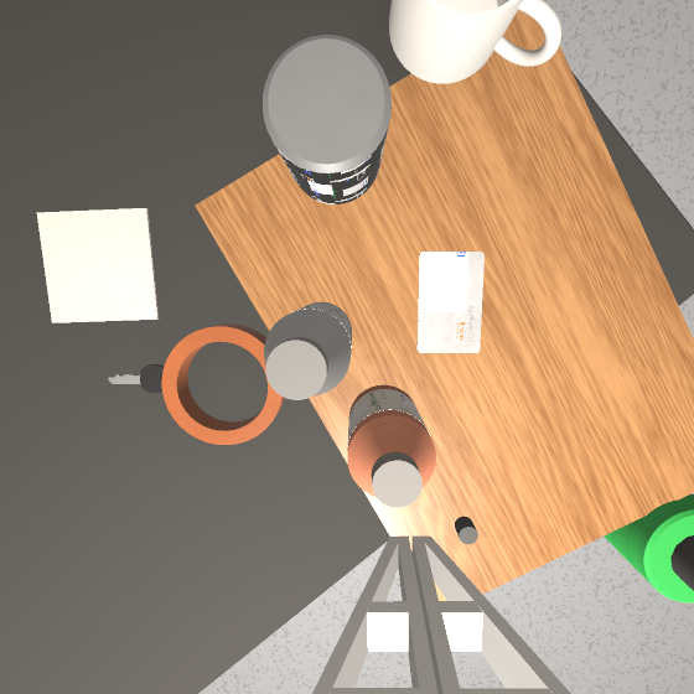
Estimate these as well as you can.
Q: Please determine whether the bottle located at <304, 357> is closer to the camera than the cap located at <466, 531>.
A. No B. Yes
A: B
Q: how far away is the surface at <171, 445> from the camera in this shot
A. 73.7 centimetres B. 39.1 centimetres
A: B
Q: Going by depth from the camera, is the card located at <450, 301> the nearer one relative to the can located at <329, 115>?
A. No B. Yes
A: A
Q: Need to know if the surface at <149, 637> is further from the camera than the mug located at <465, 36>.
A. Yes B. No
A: A
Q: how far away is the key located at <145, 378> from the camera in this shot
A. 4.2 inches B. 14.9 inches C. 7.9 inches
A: B
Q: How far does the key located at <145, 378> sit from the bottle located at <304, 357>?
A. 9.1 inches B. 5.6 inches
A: A
